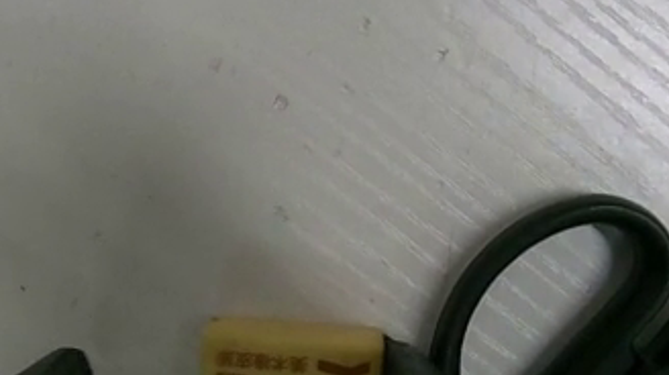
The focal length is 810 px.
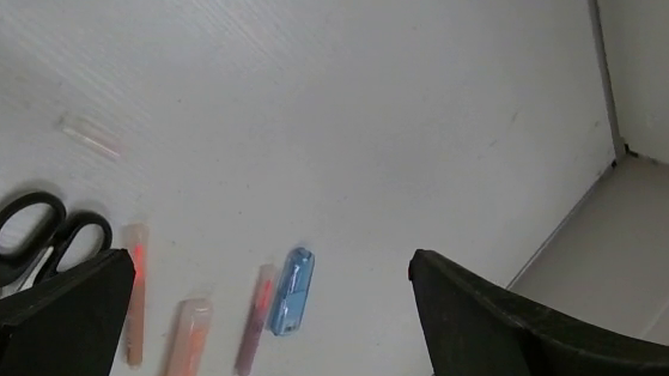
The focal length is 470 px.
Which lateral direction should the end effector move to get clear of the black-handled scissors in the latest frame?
right
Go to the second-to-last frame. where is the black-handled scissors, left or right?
right
